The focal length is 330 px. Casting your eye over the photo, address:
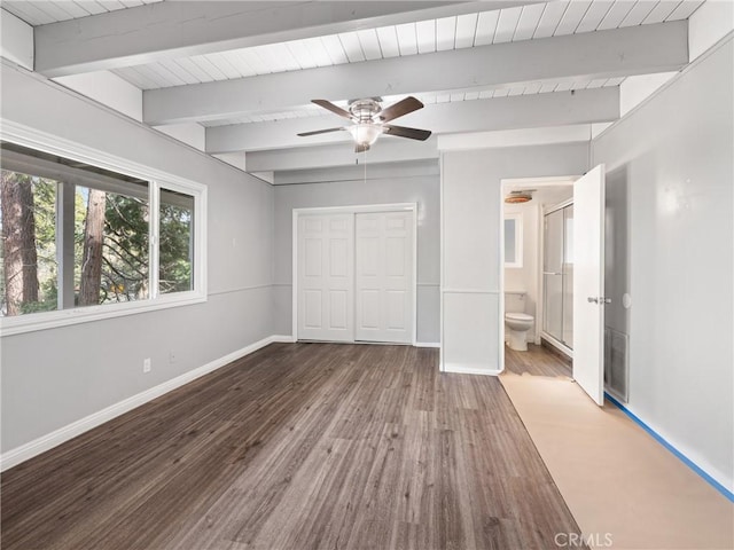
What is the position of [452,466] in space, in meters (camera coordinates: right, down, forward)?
(0.51, 1.15, 2.00)

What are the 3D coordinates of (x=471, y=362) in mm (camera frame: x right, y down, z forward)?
(1181, 987, 3756)

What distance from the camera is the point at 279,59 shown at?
7.91 feet

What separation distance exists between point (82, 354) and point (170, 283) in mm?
1048

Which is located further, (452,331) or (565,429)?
(452,331)

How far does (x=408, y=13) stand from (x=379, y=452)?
2476 mm

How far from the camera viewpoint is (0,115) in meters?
1.96

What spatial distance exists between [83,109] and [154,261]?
129 cm

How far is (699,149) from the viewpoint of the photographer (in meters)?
1.98

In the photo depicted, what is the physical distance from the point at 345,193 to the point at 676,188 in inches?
148

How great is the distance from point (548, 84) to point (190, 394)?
12.8 ft

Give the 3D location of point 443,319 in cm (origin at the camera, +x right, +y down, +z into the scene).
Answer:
(87, 50, 380)

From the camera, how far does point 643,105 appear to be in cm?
253

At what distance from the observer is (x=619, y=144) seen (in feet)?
9.50

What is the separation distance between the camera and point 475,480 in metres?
1.87

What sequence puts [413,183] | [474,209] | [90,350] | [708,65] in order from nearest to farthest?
[708,65] < [90,350] < [474,209] < [413,183]

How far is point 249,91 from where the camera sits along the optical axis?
2.67 meters

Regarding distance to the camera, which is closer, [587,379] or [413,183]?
[587,379]

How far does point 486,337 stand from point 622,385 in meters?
1.23

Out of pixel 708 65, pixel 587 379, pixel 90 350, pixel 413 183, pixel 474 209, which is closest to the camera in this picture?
pixel 708 65

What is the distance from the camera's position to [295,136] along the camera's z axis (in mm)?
3416

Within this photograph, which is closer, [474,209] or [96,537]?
[96,537]

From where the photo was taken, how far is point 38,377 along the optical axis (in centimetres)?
214
